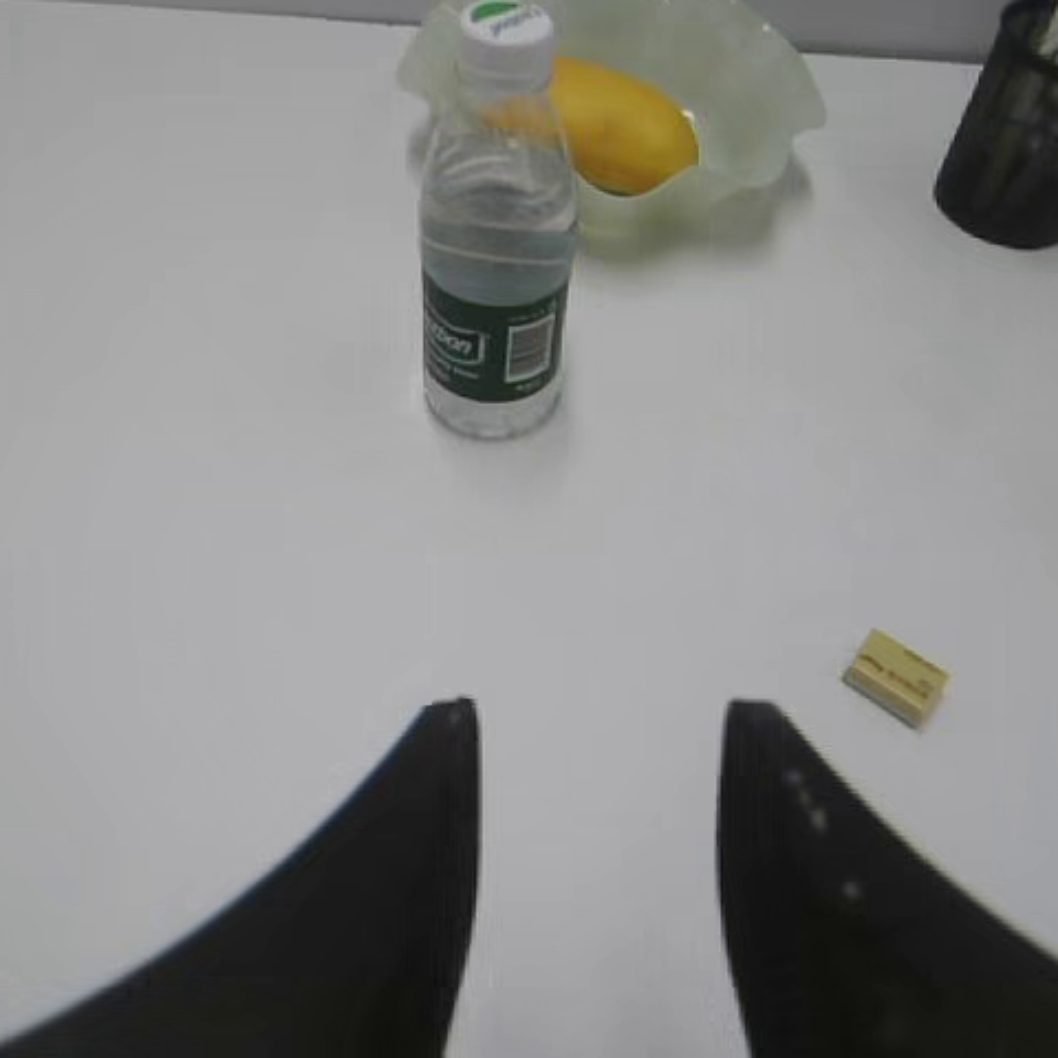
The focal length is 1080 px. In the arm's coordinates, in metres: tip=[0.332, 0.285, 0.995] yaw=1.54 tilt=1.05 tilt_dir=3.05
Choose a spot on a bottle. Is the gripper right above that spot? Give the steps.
Bottle: at (497, 245)
Going straight down, the gripper lands: below the picture
Offset right in the picture ≈ -0.017 m
Offset up in the picture ≈ 0.259 m
Picture right, in the arm's axes = (cos(yaw), sin(yaw)) = (cos(1.54), sin(1.54)) = (0.031, 1.000)
Picture up, in the arm's axes = (-sin(yaw), cos(yaw)) = (-1.000, 0.031)
Move = offset right × picture right + offset up × picture up = -0.017 × (0.031, 1.000) + 0.259 × (-1.000, 0.031) = (-0.260, -0.009) m
Target = tip + move = (0.332, 0.285) + (-0.260, -0.009) = (0.072, 0.276) m
Length of the move = √((-0.260)² + (-0.009)²) = 0.260 m
Lined up (within 0.02 m)? 0.260 ≥ 0.02, so no
